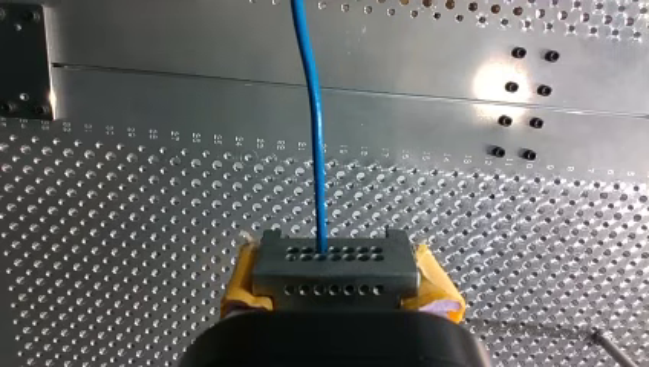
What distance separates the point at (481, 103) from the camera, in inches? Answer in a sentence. I'd estimate 16.9 in.
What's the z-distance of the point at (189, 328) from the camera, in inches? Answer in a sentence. It's roughly 19.7 in from the lens.
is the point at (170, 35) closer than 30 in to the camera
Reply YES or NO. YES
